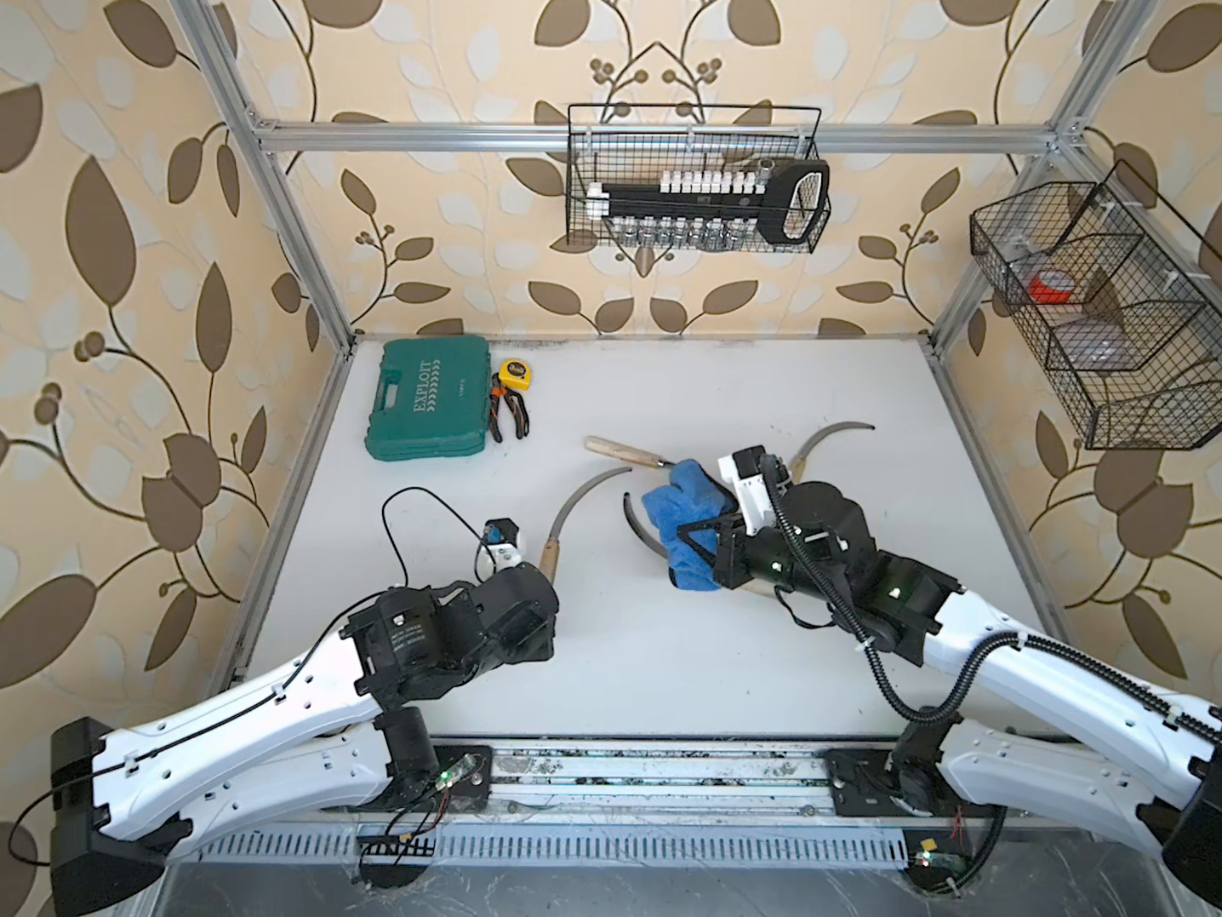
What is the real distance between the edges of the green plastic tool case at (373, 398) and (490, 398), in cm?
21.2
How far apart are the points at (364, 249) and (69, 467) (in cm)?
59.2
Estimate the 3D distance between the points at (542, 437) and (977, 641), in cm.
72.1
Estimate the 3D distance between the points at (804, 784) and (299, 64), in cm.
115.9
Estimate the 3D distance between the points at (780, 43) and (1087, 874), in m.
1.066
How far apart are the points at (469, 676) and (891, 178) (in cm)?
92.2
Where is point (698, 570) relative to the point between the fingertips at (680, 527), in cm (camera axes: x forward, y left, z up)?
-2.7, -1.7, -4.5
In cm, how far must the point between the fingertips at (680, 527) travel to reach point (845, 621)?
23.8
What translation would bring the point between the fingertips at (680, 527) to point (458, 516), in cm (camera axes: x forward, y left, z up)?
-9.9, 24.4, 3.1
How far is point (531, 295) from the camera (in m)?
1.190
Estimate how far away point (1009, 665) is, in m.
0.487
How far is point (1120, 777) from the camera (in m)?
0.500
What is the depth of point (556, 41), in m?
0.846
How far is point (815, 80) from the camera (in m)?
0.880
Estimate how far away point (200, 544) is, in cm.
85.2
